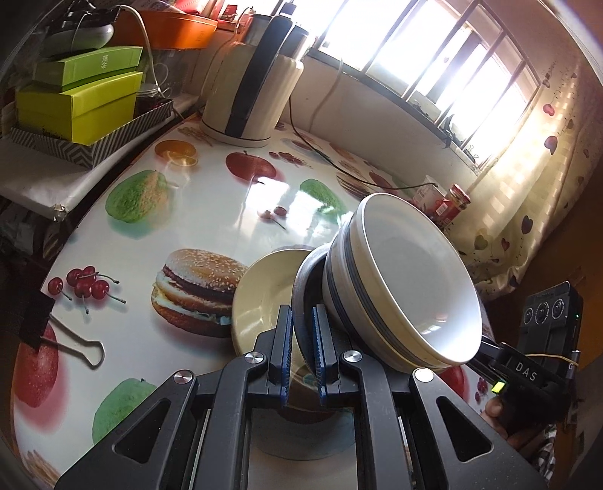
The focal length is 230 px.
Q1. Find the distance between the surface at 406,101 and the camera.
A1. 49.6cm

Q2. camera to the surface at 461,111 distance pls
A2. 52.7cm

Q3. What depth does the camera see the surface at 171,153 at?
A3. 27.2cm

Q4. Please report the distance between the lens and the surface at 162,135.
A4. 29.4cm

